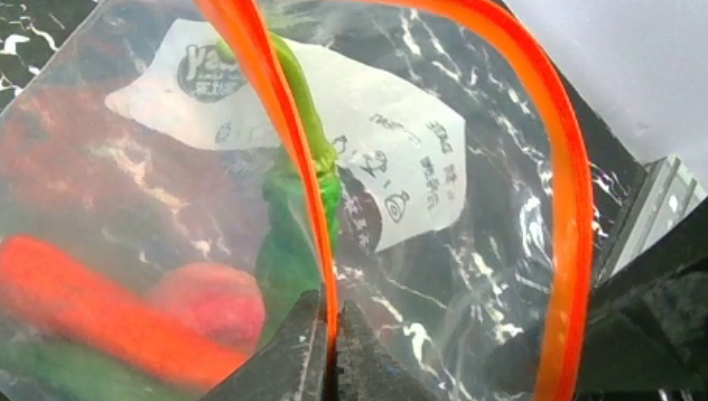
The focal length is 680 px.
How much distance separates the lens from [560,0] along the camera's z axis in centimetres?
64.7

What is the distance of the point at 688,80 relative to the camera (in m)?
0.630

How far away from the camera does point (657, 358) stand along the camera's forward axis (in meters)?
0.208

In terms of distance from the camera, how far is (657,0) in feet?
1.974

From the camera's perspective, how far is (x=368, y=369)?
97 mm

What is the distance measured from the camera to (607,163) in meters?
0.641

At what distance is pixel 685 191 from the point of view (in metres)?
0.697

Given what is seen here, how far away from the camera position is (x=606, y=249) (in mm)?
597
